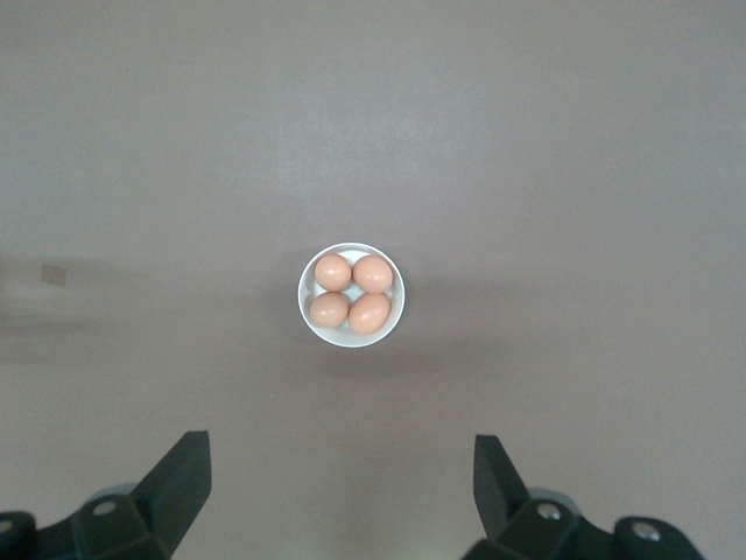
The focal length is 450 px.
1. What advance is still needed to bring the fingertips level with the bowl at (343, 337)?
354 mm
2. How big is the gap between the gripper tips and the orange-brown egg at (330, 308)?
343 mm
3. If I wanted my jaws lined up with the bowl at (343, 337), how far would I slide sideways?
left by 23 mm
